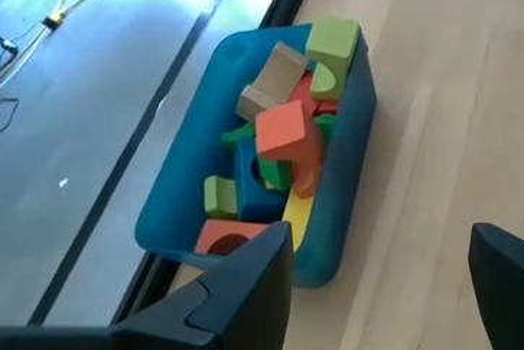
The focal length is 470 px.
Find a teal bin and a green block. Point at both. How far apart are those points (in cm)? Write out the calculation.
Teal bin: pixel (171, 219), depth ≈ 32.4 cm
Green block: pixel (218, 185), depth ≈ 34.5 cm
Offset across the image ≈ 3.6 cm
Depth offset = 34.5 - 32.4 = 2.1 cm
Distance = √(offset across the image² + depth offset²) = √(3.6² + 2.1²) = 4.2 cm
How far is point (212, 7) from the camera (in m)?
2.195
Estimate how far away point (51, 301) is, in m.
1.609
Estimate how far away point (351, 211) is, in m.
0.330
